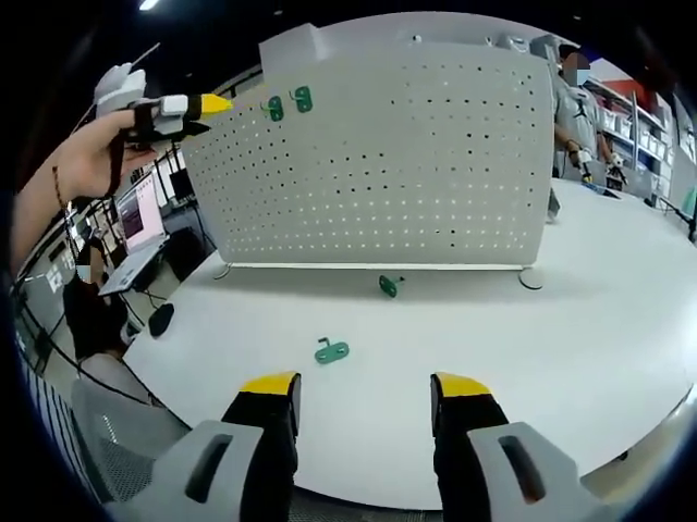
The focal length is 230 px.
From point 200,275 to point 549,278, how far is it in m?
0.83

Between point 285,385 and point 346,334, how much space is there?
0.758ft

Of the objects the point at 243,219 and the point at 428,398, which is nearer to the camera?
the point at 428,398

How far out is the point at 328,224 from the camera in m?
0.40

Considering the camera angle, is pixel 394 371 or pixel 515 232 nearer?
pixel 394 371

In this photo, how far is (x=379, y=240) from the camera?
1.300 ft

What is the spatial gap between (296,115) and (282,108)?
30 millimetres

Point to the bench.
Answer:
(565,326)

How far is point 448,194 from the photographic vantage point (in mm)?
317

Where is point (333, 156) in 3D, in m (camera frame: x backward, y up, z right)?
(-0.322, 0.170, -0.045)

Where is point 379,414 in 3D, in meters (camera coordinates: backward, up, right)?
(-0.211, -0.160, 0.018)

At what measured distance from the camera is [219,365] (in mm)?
285

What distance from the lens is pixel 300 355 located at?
0.29m

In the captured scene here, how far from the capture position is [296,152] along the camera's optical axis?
32.9 cm

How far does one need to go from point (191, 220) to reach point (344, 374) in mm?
2723

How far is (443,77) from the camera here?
0.21 metres

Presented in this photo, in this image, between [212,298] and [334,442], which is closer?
[334,442]

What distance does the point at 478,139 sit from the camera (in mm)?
255
